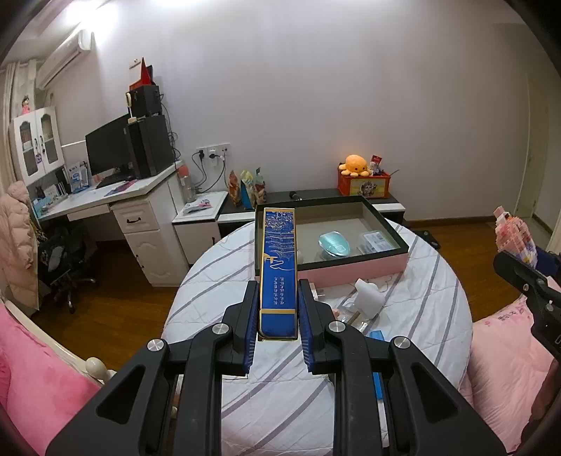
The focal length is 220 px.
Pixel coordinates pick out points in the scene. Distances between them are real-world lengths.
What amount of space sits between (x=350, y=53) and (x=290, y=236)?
1.533 meters

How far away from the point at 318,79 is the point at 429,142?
991mm

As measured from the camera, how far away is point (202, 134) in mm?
1315

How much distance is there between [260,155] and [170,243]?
81.9cm

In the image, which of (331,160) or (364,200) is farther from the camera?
(331,160)

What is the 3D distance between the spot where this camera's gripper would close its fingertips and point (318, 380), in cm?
18.6

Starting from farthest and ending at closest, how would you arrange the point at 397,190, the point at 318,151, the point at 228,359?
1. the point at 397,190
2. the point at 318,151
3. the point at 228,359

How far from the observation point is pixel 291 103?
1215 mm

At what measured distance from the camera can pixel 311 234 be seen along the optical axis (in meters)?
0.497

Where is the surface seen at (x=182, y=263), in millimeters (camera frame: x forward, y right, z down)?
(1347, -620, 216)

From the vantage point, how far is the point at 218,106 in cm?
122.0

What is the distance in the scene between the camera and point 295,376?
0.755 ft

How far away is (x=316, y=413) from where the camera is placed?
0.600 feet

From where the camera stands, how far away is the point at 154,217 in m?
1.054

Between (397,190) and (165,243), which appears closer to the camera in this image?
(165,243)

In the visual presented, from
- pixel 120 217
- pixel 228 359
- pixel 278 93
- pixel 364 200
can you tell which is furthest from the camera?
pixel 278 93

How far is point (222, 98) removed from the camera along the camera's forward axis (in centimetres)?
118.6

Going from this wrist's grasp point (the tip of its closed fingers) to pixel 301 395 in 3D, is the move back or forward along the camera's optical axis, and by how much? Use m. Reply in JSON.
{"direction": "forward", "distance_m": 0.075}

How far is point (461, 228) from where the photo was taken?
1.578 m

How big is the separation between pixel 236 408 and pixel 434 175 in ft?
6.486

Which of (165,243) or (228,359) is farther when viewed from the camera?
(165,243)

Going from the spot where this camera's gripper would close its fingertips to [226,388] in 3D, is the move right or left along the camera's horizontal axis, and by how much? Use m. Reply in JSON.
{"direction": "left", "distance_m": 0.063}

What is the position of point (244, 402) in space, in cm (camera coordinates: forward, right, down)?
(20.3, -3.7, 21.0)

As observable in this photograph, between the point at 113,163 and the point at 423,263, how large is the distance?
1.823m

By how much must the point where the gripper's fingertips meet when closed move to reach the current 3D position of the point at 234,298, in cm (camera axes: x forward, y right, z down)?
(22.5, -7.1, 8.2)

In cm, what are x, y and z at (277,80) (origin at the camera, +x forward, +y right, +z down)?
(112.9, 1.6, -95.4)

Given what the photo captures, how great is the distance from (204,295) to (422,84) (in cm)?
184.1
